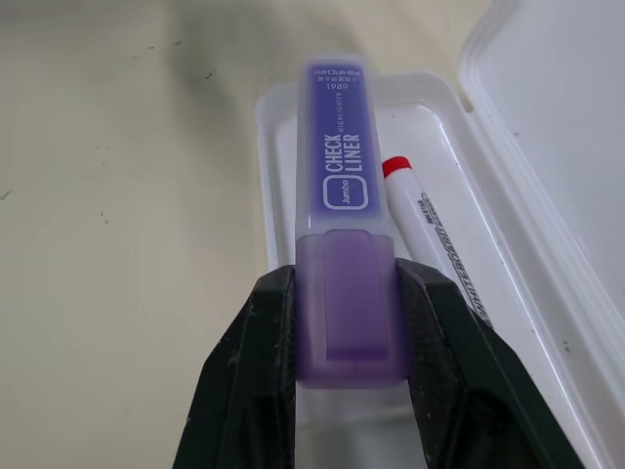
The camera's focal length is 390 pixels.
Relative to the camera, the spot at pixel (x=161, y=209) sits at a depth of 15.6 centimetres.
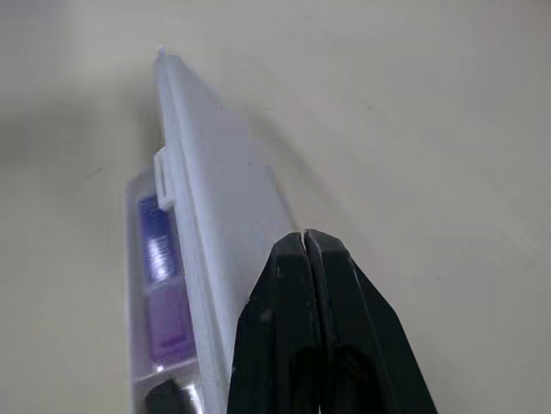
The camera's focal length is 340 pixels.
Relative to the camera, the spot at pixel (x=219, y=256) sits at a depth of 10.0 centimetres.
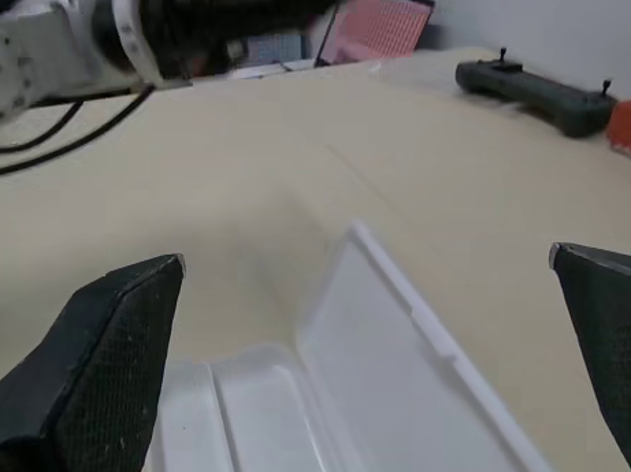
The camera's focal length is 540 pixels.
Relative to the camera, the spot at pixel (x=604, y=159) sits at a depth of 55.9 centimetres.
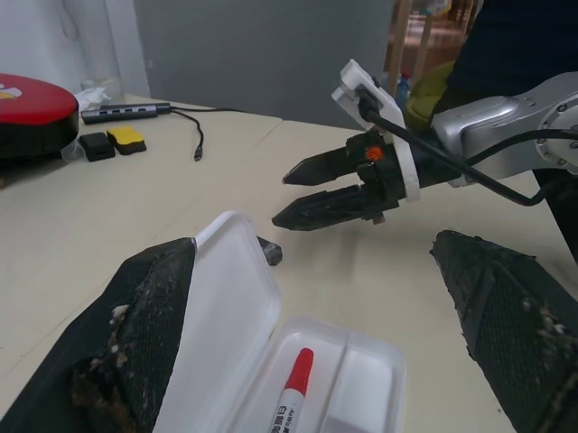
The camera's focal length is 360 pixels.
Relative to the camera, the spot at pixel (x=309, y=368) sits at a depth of 23.2 centimetres.
